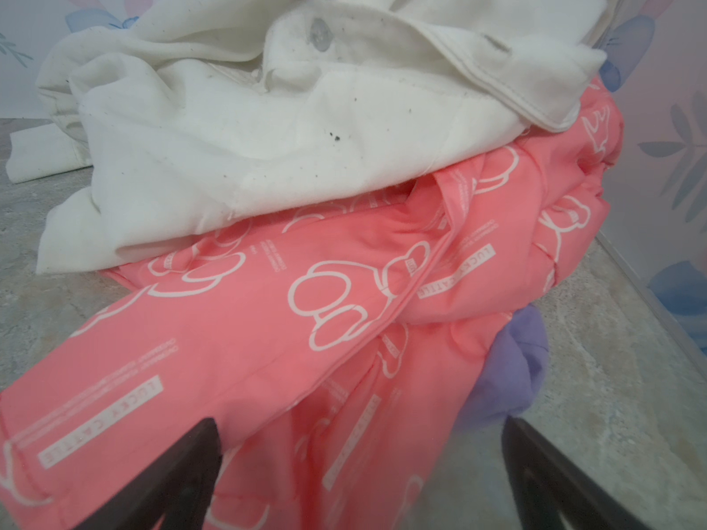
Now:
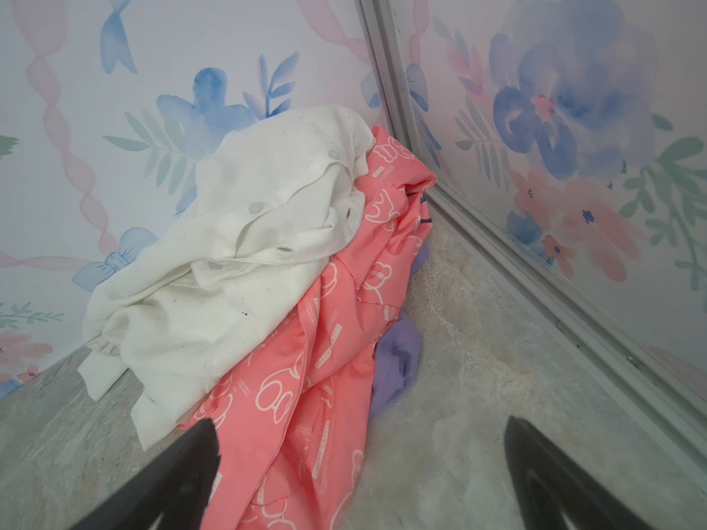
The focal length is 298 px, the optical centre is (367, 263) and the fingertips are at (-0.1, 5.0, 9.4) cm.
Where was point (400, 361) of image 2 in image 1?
[528, 367]
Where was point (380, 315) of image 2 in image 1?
[541, 277]
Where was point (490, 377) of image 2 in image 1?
[656, 471]
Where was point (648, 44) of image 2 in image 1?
out of view
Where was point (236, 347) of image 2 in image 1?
[298, 177]
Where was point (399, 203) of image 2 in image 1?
[610, 142]
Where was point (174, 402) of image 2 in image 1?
[130, 218]
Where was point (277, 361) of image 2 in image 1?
[352, 247]
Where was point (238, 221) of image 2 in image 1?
out of view
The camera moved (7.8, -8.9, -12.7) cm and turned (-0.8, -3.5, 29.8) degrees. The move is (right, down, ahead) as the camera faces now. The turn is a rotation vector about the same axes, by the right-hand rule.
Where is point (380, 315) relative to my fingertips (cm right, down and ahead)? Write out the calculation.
In image 1: (541, 277)
Lens distortion: small
With the camera's turn undone = (541, 277) rotated by (0.8, 3.5, -29.8) degrees = (548, 177)
Disparity in x = 548 - 380 = 168 px
Pixels from centre = 548 - 367 = 181 px
Depth = (focal length * move right - pixels from centre * move ahead) / disparity = (298 * 7.8 - 181 * (-12.7)) / 168 = (2324.4 - (-2298.7)) / 168 = 4623.1 / 168 = 27.5 cm
Right of the camera ~ 1.2 cm
Down from the camera ~ 4.5 cm
From the fingertips = (right, down, depth) - fingertips = (1.2, 4.5, 27.5) - (-0.1, 5.0, 9.4) = (1.3, -0.5, 18.1) cm
Would closing now pinch that exact spot? no
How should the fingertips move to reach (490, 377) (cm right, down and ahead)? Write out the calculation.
In image 1: (656, 471)
Lens distortion: small
With the camera's turn undone = (656, 471) rotated by (0.8, 3.5, -29.8) degrees = (762, 293)
Disparity in x = 762 - 490 = 272 px
Pixels from centre = 762 - 367 = 395 px
Depth = (focal length * move right - pixels from centre * move ahead) / disparity = (298 * 7.8 - 395 * (-12.7)) / 272 = (2324.4 - (-5016.5)) / 272 = 7340.9 / 272 = 27.0 cm
Right of the camera ~ 11.2 cm
Down from the camera ~ 9.7 cm
From the fingertips = (right, down, depth) - fingertips = (11.2, 9.7, 27.0) - (-0.1, 5.0, 9.4) = (11.3, 4.7, 17.6) cm
Would closing now pinch that exact spot? no
